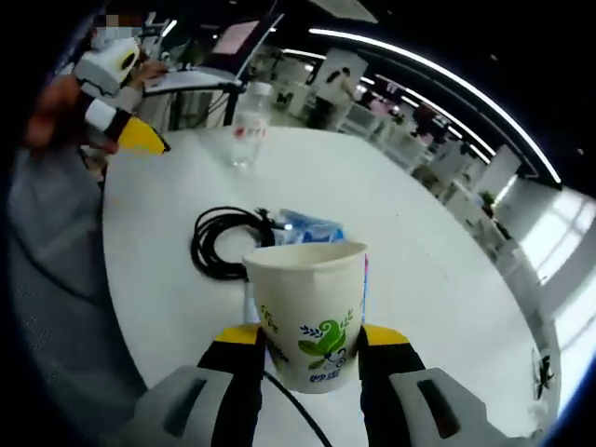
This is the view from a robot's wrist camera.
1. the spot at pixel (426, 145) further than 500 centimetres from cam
No
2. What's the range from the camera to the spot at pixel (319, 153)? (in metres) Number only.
0.598
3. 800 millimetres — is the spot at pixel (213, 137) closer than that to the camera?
Yes
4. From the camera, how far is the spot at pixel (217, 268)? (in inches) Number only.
7.9
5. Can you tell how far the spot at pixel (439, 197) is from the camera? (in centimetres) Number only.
249.3
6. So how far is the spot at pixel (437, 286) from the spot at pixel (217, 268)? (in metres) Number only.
0.430
